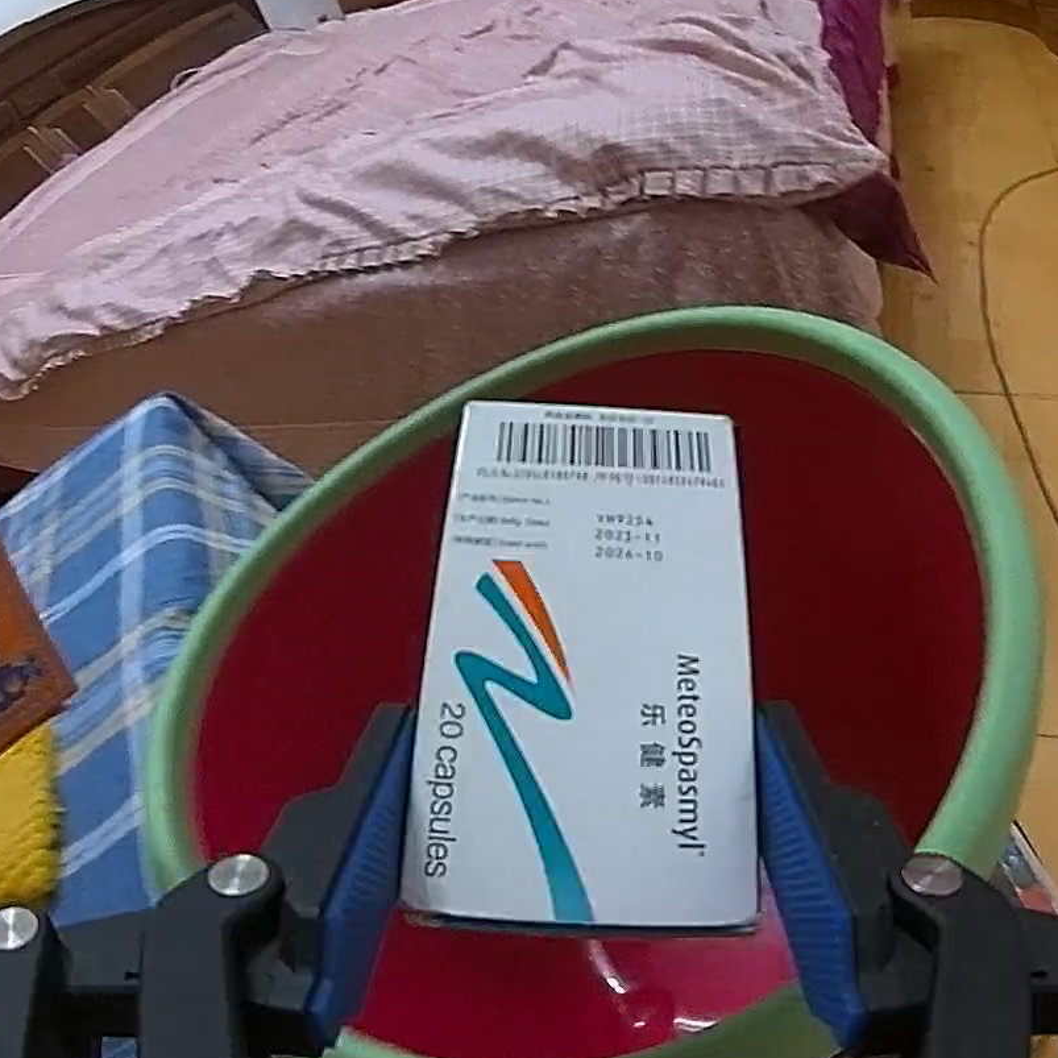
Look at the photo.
> How far should the jaws open to grab the white capsule box @ 592,671? In inches, please. Leave out the unit.
1.9
> How far is the white capsule box @ 592,671 from where the picture was taken? In inches, please. Leave out the unit.
4.6
